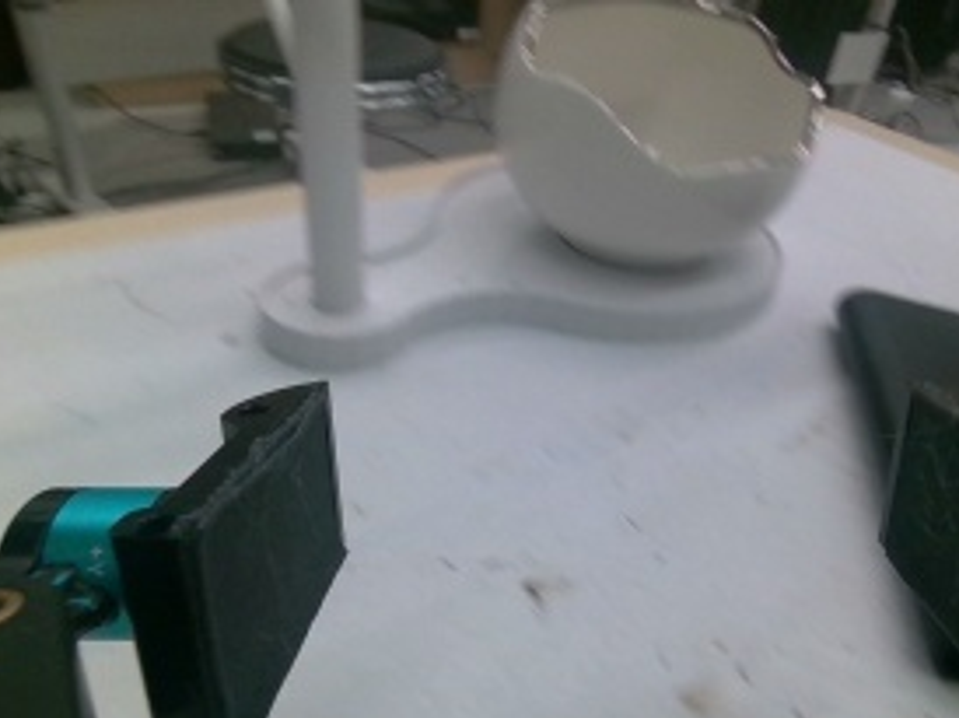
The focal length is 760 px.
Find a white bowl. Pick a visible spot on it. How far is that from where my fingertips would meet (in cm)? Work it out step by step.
Where the fingertips would meet: at (611, 470), depth ≈ 11.4 cm
White bowl: at (656, 110), depth ≈ 37.4 cm
Forward = object depth − fingertip depth = 37.4 − 11.4 = 26.0 cm
Right of the fingertips ≈ 4.5 cm
Down from the fingertips ≈ -16.0 cm
Total distance = √(forward² + right² + down²) = √(26.0² + 4.5² + (-16.0)²) = 30.9 cm
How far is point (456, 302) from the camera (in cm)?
30.1
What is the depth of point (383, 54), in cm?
105.5
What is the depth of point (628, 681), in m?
0.191
